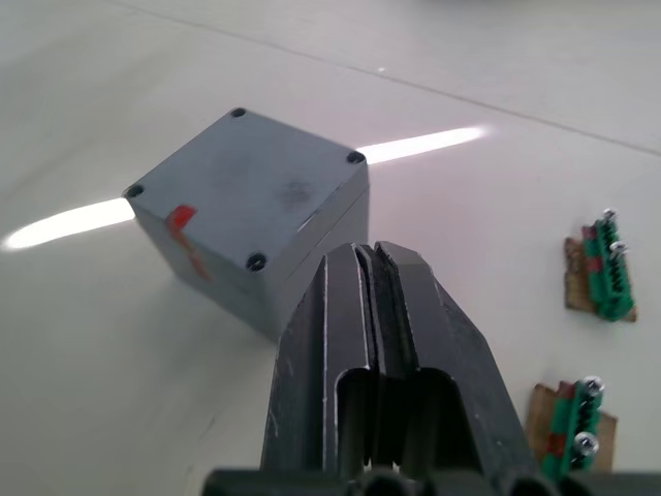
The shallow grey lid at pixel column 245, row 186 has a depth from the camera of 16 centimeters.
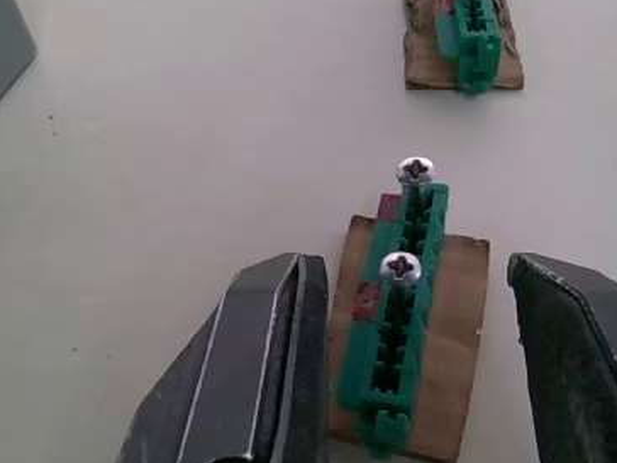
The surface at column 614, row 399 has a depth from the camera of 6 centimeters.
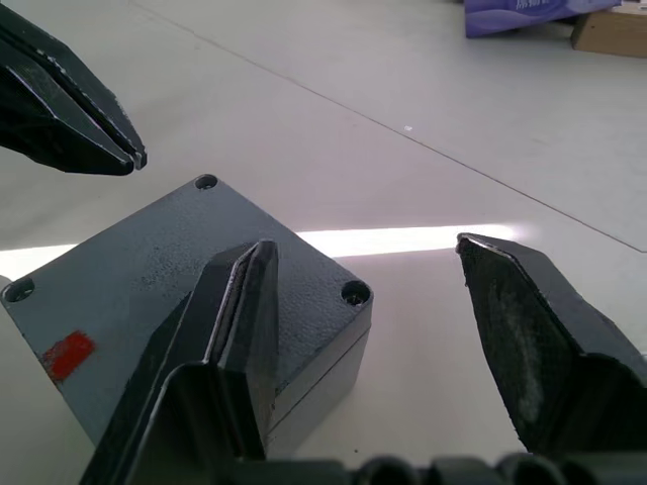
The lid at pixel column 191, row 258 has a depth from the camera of 11 centimeters.
